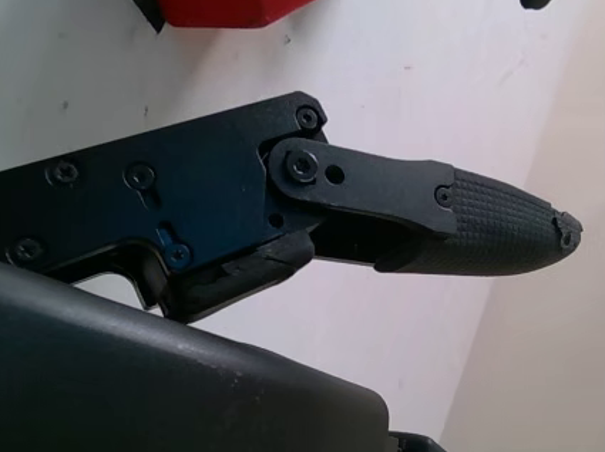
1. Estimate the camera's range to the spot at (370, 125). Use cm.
Roughly 26.7 centimeters from the viewpoint.
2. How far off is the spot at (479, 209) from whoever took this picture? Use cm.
Roughly 9.8 centimeters from the viewpoint.
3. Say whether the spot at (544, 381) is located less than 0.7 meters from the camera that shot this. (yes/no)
Yes
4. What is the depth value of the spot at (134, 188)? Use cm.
Roughly 7.9 centimeters.
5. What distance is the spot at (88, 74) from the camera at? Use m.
It's 0.150 meters away.
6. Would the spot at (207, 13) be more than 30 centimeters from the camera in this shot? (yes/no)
No
